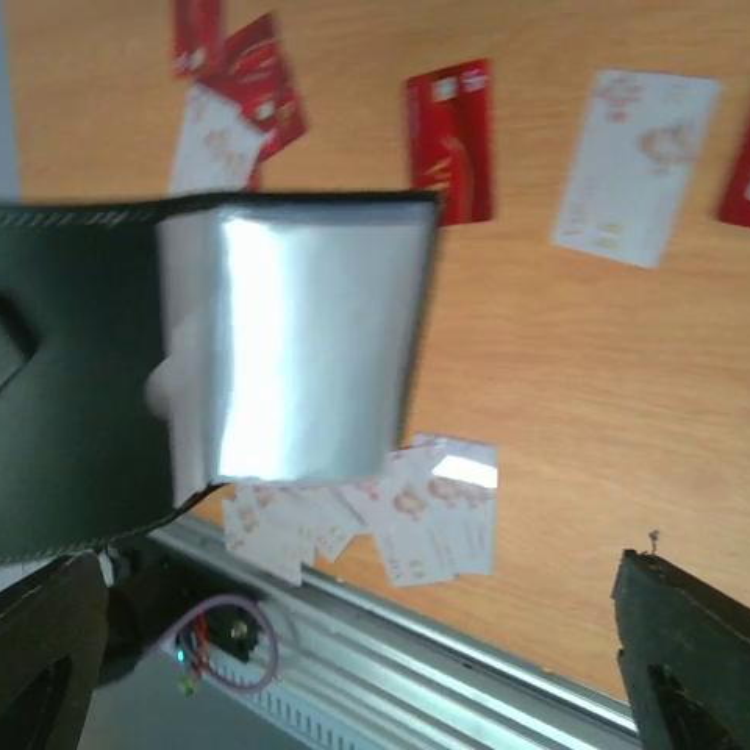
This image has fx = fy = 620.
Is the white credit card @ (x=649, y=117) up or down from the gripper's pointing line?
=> Up
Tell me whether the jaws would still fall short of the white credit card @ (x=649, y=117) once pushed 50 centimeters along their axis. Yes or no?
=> No
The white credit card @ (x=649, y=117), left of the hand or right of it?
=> right
